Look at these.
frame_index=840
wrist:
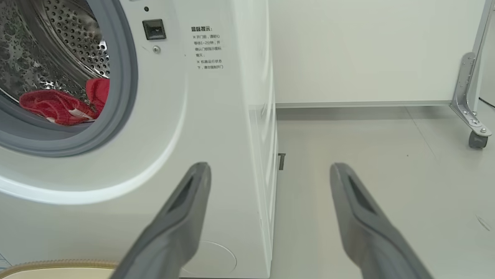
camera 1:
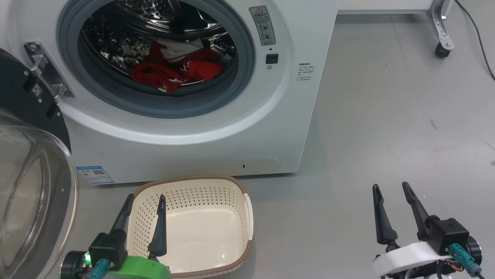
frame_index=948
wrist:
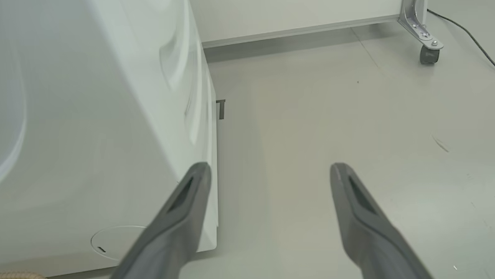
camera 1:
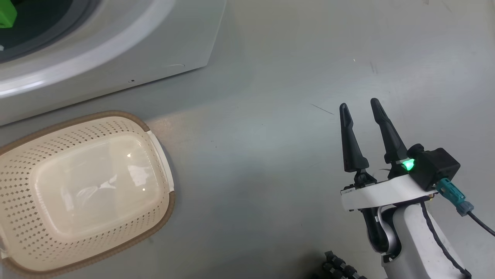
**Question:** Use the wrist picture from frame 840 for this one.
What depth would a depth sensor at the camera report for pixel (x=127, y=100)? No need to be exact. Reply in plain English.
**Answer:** Roughly 37 cm from the viewpoint.

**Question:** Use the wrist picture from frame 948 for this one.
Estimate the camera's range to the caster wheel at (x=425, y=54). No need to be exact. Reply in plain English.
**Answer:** About 76 cm from the camera.

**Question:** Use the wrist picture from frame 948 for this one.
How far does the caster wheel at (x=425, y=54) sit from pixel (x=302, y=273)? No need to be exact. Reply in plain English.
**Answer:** 64 cm

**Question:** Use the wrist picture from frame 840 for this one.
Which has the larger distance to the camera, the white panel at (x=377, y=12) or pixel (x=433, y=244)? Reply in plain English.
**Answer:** Probably the white panel at (x=377, y=12).

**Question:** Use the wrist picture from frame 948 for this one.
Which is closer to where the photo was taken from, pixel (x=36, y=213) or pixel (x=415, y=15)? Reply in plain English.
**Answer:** Pixel (x=36, y=213), by the look of it.

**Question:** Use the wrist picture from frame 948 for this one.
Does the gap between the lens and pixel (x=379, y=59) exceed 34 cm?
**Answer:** yes

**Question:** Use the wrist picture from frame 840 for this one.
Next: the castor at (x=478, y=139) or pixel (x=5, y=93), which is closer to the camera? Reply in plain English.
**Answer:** Pixel (x=5, y=93) is closest.

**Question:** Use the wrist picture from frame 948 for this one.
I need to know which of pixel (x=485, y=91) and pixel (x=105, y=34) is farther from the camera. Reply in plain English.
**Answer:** It's pixel (x=485, y=91).

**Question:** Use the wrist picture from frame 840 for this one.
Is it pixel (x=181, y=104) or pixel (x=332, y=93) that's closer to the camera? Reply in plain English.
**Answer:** The closer one is pixel (x=181, y=104).

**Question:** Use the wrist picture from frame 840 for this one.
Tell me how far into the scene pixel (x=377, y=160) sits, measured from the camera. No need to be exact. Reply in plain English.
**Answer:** It's about 82 cm away.

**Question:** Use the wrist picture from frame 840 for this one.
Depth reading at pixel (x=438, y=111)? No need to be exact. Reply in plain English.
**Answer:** It's about 101 cm away.

